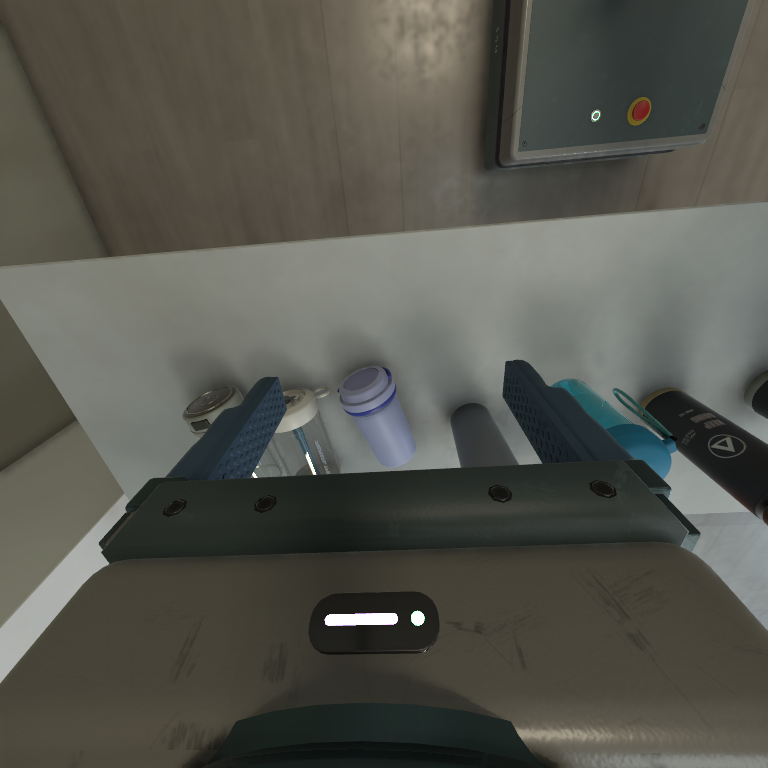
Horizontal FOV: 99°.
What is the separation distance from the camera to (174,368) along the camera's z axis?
0.454m

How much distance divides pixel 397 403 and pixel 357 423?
0.059 m

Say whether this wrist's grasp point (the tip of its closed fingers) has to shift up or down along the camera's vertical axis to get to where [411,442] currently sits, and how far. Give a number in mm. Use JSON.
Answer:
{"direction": "down", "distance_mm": 81}

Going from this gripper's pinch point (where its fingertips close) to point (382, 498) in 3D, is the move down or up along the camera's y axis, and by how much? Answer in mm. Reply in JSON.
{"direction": "down", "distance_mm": 23}

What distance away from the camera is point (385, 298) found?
40.4 cm

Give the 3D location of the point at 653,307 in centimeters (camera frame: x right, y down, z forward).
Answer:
(33.6, -9.6, 40.5)

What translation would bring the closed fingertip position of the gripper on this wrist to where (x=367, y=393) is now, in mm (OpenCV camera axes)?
(-23, 10, 225)

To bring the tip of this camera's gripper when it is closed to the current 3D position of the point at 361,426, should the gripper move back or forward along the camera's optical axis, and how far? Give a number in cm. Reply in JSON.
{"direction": "forward", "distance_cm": 25.9}

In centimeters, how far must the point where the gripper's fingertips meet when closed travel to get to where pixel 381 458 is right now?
30.6

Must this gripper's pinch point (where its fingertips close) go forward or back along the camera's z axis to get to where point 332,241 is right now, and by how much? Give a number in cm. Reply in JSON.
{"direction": "forward", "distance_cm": 21.0}

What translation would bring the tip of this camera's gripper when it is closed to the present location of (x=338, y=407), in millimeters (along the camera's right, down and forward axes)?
(-71, 34, 318)

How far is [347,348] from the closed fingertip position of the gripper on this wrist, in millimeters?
282

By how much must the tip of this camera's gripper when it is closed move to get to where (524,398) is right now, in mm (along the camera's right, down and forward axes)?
(54, 5, -32)

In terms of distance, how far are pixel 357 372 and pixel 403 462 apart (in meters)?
0.141

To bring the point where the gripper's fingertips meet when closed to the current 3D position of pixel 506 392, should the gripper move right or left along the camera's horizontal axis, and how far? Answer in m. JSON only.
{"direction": "right", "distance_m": 0.056}

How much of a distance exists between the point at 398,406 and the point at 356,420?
2.28 inches

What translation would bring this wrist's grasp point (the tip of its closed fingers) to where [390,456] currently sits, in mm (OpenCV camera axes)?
(5, 98, 280)

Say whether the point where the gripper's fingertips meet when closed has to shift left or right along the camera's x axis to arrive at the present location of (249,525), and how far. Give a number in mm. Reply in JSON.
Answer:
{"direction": "left", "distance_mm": 31}

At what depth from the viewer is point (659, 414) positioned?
43.8 cm

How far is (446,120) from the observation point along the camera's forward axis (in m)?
0.911
